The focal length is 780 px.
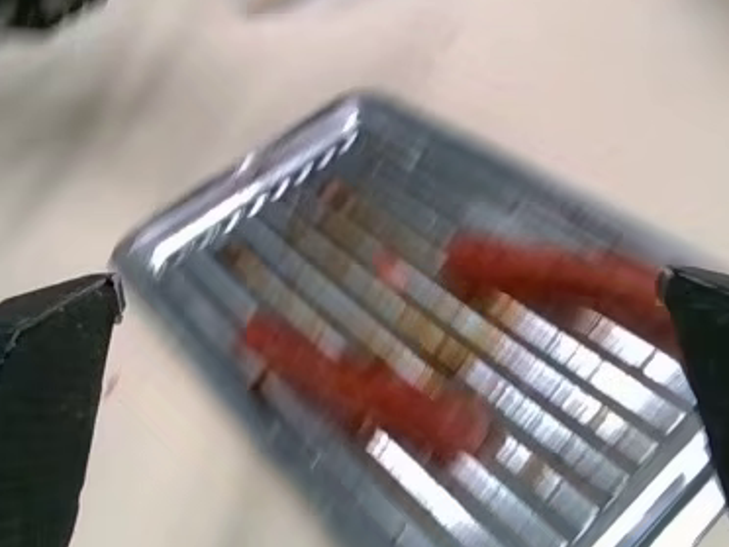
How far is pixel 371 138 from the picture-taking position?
0.33 m

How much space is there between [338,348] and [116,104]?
0.842 ft

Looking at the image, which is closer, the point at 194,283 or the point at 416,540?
the point at 416,540

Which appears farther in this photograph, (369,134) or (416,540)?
(369,134)

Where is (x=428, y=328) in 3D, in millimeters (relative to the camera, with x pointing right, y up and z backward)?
(21, -18, -257)

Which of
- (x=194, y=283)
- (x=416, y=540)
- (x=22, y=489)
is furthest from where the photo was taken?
(x=194, y=283)

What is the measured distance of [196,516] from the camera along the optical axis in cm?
23.7

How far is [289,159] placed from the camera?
1.090ft

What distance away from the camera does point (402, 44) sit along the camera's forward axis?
16.22 inches

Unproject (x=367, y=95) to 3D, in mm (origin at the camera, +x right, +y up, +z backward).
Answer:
(1, 84, -359)

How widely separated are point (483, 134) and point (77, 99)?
262 mm

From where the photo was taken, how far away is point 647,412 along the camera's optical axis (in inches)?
8.68

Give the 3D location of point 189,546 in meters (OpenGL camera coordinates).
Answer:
(-0.052, -0.080, -0.232)

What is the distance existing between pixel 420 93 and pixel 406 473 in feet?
0.68

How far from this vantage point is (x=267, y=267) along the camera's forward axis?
0.30m

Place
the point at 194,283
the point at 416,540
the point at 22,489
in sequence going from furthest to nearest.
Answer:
the point at 194,283, the point at 416,540, the point at 22,489

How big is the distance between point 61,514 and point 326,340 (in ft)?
0.59

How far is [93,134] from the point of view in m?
0.42

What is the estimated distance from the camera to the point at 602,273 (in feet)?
0.81

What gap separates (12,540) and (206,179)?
271 mm

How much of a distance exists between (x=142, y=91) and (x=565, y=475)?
13.31 inches

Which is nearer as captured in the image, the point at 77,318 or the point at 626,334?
the point at 77,318

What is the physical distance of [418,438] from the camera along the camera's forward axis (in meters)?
0.23
